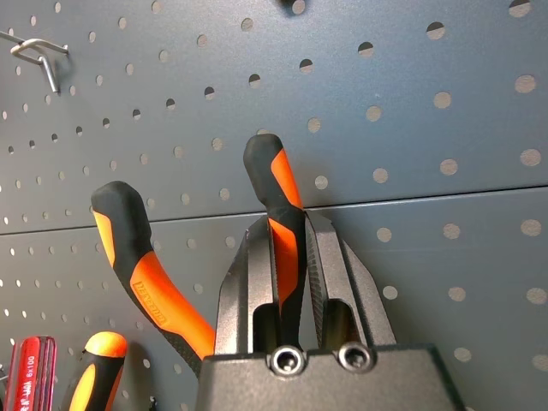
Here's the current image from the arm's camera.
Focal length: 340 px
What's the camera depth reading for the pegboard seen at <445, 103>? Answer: It's about 4.5in away.
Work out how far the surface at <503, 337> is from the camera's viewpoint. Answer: I'd say 4.5in.
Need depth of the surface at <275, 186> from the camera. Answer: Approximately 4.2in.
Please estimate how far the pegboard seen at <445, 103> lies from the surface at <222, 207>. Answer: It comes to 3.9in.
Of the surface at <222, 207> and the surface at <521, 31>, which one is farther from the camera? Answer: The surface at <222, 207> is further.
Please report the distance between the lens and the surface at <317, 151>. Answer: Close to 5.3in.
